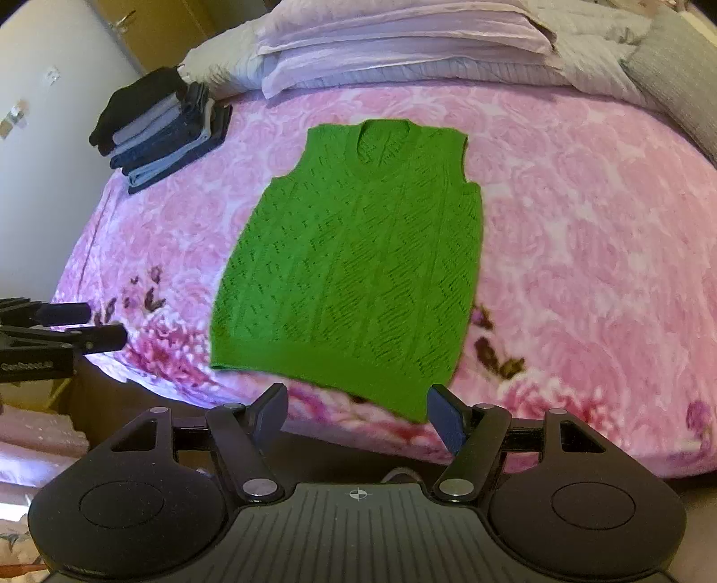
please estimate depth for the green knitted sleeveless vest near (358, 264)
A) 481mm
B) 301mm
A)
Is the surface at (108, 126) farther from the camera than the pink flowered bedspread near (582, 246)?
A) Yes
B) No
A)
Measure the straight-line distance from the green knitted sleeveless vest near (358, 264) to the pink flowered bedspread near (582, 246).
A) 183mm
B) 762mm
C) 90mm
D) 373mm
D)
